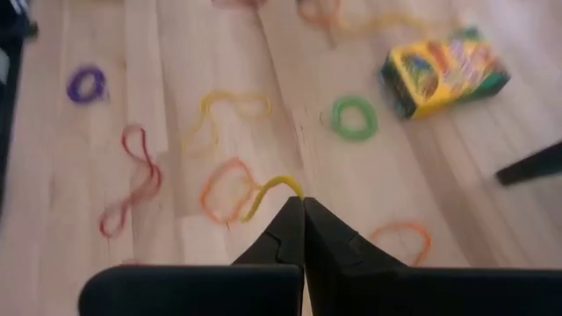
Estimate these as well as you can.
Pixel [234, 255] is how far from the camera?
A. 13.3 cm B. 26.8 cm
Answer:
B.
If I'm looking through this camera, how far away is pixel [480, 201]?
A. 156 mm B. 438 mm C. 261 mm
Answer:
C.
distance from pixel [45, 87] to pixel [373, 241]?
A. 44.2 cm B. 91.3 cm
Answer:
A.
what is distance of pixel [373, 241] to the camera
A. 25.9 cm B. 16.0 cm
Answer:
A.
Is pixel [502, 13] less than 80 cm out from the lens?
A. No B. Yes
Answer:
B.
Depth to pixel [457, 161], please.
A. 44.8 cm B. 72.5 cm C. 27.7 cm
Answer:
C.
